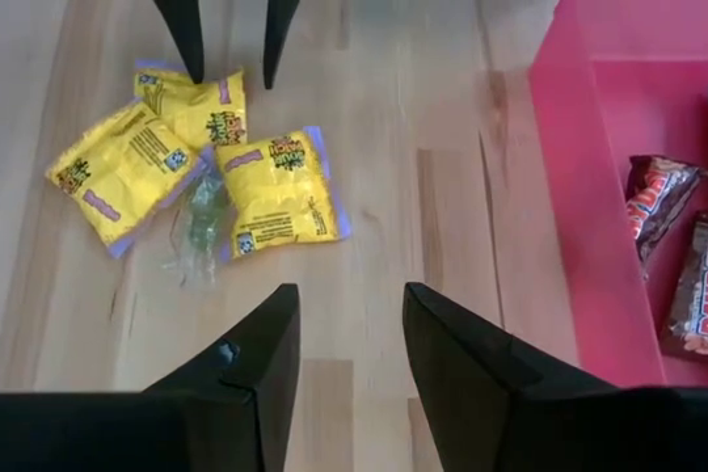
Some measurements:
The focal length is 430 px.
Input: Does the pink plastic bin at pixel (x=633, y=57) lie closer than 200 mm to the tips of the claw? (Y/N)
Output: N
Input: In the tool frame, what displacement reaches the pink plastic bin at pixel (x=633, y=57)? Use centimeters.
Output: right by 21.6 cm / up by 6.9 cm / forward by 23.6 cm
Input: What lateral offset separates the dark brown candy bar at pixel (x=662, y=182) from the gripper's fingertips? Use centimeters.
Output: right by 18.5 cm
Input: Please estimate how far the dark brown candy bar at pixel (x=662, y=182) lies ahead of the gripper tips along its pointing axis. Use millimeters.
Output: 141 mm
